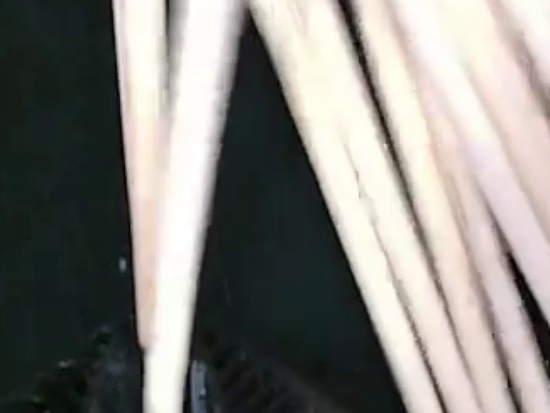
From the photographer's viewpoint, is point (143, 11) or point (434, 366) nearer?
point (143, 11)

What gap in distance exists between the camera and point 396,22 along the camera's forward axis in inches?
4.84

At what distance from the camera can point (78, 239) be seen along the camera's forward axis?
0.408 ft

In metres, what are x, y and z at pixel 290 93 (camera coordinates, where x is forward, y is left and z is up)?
(0.124, -0.002, 0.018)

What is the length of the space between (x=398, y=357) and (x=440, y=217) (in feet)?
0.087

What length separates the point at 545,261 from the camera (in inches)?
5.49

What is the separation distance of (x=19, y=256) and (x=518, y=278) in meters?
0.087

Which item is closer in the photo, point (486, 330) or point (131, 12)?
point (131, 12)

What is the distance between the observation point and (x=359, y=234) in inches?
5.21

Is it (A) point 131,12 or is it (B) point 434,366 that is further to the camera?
(B) point 434,366

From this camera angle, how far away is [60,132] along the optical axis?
0.119 m

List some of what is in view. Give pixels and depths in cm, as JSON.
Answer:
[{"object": "chopstick", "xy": [187, 185], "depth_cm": 11.8}]

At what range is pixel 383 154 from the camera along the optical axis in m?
0.129

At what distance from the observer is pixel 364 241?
13.3 cm

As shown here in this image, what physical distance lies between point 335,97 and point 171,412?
5.8 cm

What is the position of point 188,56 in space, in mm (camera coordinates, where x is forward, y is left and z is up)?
(113, 13, 22)

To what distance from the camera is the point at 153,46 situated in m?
0.112

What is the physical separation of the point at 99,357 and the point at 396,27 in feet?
0.226
